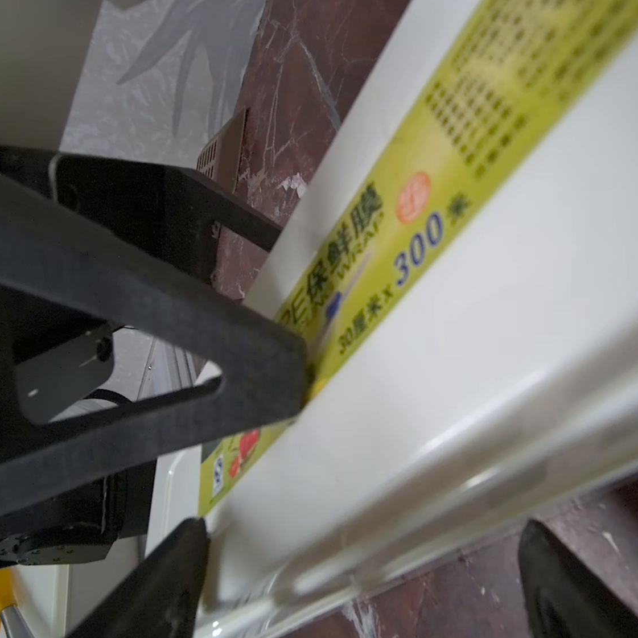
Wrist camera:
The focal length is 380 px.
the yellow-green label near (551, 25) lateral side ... Right.
